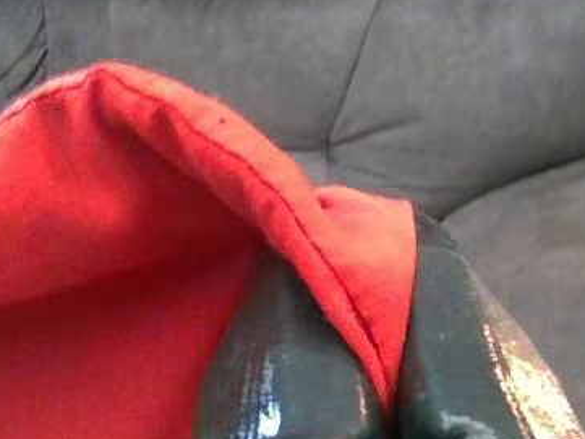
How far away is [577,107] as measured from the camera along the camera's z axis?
660 millimetres

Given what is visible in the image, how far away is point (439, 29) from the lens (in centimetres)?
66.9

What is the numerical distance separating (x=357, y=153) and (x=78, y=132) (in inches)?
25.47

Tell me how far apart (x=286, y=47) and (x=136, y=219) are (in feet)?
2.146

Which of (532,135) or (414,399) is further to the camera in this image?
(532,135)

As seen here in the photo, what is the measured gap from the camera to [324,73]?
27.60 inches

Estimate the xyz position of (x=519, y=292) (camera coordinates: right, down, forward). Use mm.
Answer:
(176, 57, 523)

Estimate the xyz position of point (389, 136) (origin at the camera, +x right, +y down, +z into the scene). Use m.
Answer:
(0.099, -0.085, 0.694)

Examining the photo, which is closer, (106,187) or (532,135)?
(106,187)

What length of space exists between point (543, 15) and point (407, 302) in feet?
2.164

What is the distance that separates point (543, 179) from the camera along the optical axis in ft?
2.195

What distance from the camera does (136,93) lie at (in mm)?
69

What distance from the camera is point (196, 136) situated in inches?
2.62

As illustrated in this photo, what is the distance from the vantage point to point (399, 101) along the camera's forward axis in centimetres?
68.4

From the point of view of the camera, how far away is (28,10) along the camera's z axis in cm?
80.5

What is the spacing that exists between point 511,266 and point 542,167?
169mm

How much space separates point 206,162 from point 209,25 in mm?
696

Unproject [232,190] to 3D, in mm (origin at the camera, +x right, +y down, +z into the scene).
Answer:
(-6, -3, 66)

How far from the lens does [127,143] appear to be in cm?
7.3
